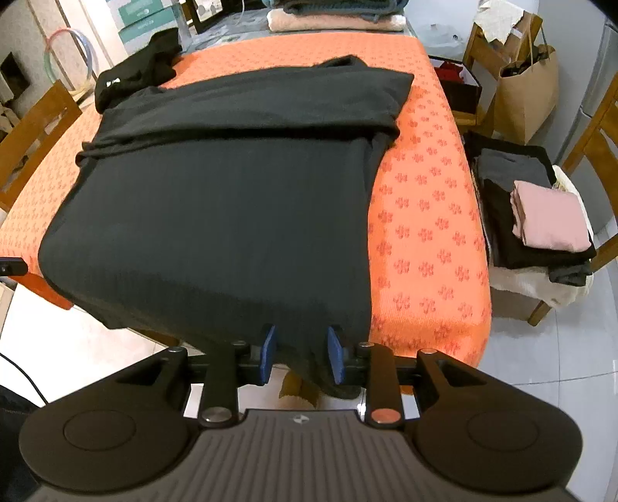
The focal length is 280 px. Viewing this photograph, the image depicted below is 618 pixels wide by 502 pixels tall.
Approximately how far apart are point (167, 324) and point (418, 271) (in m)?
0.192

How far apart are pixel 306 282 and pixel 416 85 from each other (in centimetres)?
32.3

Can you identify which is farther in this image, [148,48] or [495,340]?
[495,340]

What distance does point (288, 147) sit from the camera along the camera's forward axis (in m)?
0.256

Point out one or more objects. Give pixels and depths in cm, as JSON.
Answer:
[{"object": "table", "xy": [425, 216], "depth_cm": 21.0}, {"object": "dark garment", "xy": [216, 216], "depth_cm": 22.5}]

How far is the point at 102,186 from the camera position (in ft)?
0.963

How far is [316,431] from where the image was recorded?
0.171 feet

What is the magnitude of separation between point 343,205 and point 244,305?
10.2 centimetres

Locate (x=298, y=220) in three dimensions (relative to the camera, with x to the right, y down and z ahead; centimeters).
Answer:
(-0.2, -3.1, 21.1)

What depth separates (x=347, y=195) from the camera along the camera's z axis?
0.704 ft

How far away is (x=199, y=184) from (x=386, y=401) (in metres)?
0.246

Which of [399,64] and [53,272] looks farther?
[399,64]

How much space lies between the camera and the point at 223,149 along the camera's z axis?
27.3 cm

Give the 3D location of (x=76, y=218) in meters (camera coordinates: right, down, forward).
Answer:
(-0.279, -0.055, 0.274)

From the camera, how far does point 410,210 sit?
21.5 cm

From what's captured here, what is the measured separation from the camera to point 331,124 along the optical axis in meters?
0.247

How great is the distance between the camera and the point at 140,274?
20.8 centimetres

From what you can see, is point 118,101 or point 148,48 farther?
point 148,48
